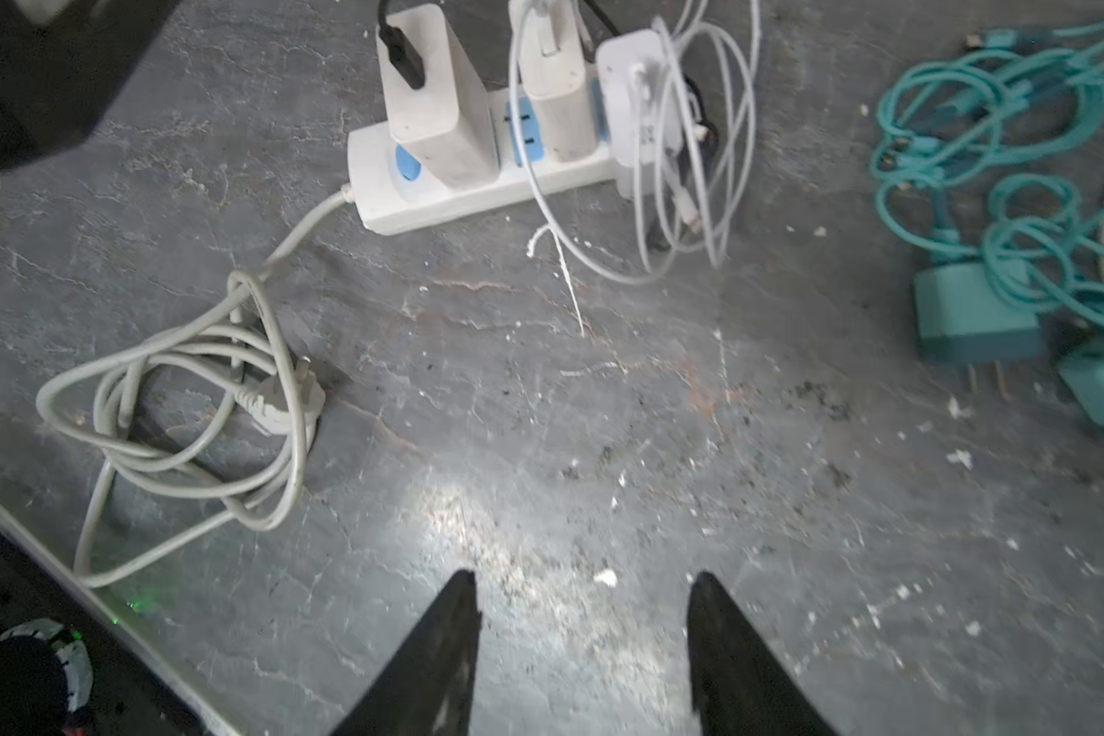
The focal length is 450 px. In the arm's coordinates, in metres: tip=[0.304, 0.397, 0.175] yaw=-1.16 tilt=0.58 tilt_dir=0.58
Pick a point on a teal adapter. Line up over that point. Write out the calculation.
Teal adapter: pixel (971, 326)
Going straight down, the gripper lands at: (611, 457)
Offset right in the picture ≈ 0.176 m
Offset up in the picture ≈ 0.063 m
Picture right, in the arm's axes = (cos(yaw), sin(yaw)) = (cos(-1.16), sin(-1.16)) = (0.399, -0.917)
Picture up, in the arm's axes = (-sin(yaw), cos(yaw)) = (0.917, 0.399)
Move = offset right × picture right + offset up × picture up = 0.176 × (0.399, -0.917) + 0.063 × (0.917, 0.399) = (0.128, -0.136) m
Goal = tip + move = (0.304, 0.397) + (0.128, -0.136) = (0.432, 0.261) m
Length of the move = √(0.128² + (-0.136)²) = 0.187 m
Already lined up (within 0.02 m)? 0.187 ≥ 0.02, so no
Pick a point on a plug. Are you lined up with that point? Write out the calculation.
Plug: pixel (265, 405)
Going straight down, the gripper lands at: (611, 457)
Offset right in the picture ≈ -0.180 m
Offset up in the picture ≈ 0.029 m
Picture right, in the arm's axes = (cos(yaw), sin(yaw)) = (cos(-1.16), sin(-1.16)) = (0.399, -0.917)
Picture up, in the arm's axes = (-sin(yaw), cos(yaw)) = (0.917, 0.399)
Move = offset right × picture right + offset up × picture up = -0.180 × (0.399, -0.917) + 0.029 × (0.917, 0.399) = (-0.045, 0.177) m
Goal = tip + move = (0.304, 0.397) + (-0.045, 0.177) = (0.259, 0.574) m
Length of the move = √((-0.045)² + 0.177²) = 0.183 m
Lined up (within 0.02 m)? 0.183 ≥ 0.02, so no
